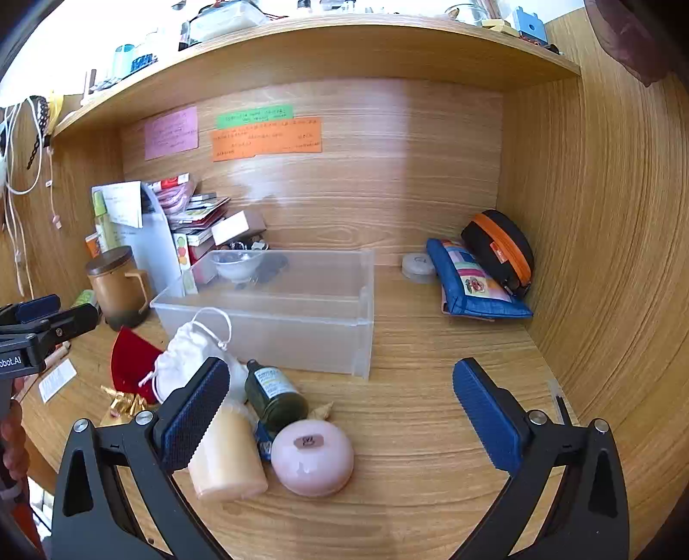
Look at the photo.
Tell me how far it is between pixel (x=149, y=247) and pixel (x=295, y=492). I need it in mm. Number only.

419

From where this photo was taken, how far away is pixel (x=277, y=203)? I need it in mm. Number only.

442

how far away is pixel (x=254, y=384) from the camera in this shot
I need it in mm. Number only.

203

